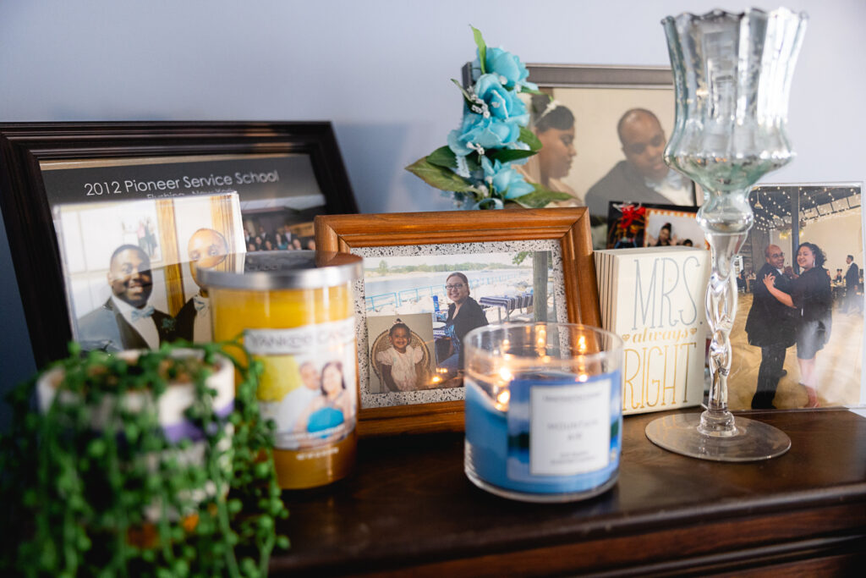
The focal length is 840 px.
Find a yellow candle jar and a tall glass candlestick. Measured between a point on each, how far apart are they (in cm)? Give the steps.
Yellow candle jar: at (297, 353), depth ≈ 51.4 cm
Tall glass candlestick: at (726, 171), depth ≈ 57.5 cm
Gap in the image plane ≈ 30.7 cm
Depth gap = 57.5 - 51.4 = 6.1 cm
Distance = √(gap in the image plane² + depth gap²) = √(30.7² + 6.1²) = 31.3 cm
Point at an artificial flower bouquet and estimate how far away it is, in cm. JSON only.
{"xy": [490, 139], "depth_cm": 67.7}
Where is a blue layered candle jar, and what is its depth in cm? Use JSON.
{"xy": [542, 410], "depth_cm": 50.7}
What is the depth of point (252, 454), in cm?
50.0
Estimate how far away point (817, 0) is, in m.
0.89
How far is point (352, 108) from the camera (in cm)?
78.3
